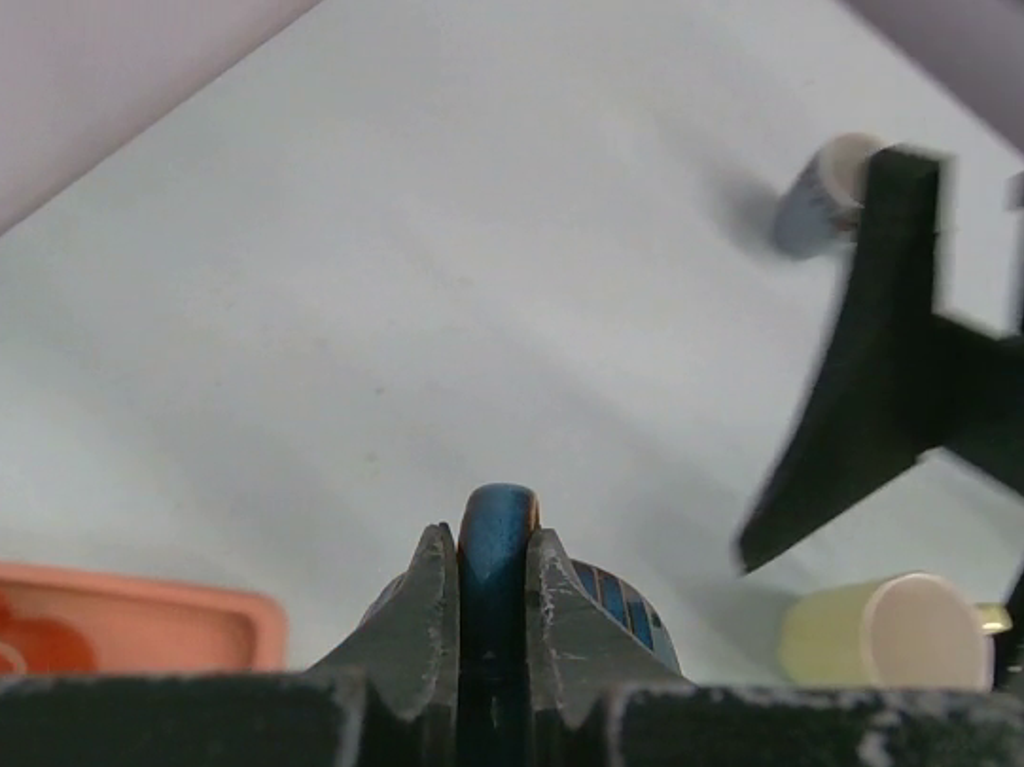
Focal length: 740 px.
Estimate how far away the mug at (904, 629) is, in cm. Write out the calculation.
Physical span ≈ 11.9 cm
Edge pixels: (782, 627), (990, 632)
Apparent span = √((990 − 782)² + (632 − 627)²) = 208 px
Depth = focal length × physical span ÷ apparent span = 740 × 11.9 ÷ 208 = 42.3 cm
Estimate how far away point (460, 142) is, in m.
0.563
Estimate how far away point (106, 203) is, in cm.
49.5
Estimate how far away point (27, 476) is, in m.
0.443
